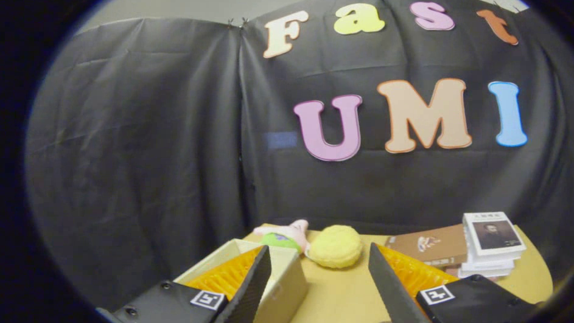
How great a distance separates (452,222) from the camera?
57.9cm

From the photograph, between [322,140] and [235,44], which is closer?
[322,140]

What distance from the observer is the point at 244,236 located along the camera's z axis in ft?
3.37

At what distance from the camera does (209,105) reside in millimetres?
942

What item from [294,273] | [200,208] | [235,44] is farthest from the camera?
[235,44]

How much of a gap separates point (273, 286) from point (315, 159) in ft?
2.26

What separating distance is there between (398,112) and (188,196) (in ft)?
3.24

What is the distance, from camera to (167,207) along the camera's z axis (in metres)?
0.74

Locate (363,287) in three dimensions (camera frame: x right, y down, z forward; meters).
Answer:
(0.179, 0.372, 0.387)

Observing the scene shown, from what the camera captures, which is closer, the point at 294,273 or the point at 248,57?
the point at 294,273

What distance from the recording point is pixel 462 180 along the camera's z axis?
1.814ft

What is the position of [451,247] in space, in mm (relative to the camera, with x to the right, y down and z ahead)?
(400, 248, 323)

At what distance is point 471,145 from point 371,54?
0.60 m

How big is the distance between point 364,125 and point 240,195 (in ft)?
2.43

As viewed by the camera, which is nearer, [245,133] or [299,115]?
[299,115]

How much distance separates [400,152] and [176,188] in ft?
3.16

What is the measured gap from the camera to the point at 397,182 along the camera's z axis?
711 millimetres

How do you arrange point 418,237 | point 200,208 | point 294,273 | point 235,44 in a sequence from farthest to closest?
point 235,44, point 200,208, point 418,237, point 294,273

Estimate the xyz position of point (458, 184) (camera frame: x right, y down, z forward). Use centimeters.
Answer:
(66.3, 9.7, 56.4)

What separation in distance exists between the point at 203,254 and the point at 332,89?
1.08 metres

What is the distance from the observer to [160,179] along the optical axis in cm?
73.8

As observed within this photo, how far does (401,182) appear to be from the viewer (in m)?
0.70

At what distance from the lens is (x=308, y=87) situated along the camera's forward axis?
34.53 inches
